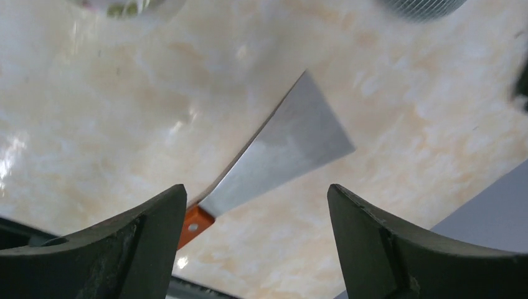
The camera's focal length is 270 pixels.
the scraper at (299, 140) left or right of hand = Right
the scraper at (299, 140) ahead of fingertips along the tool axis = 2.4 inches
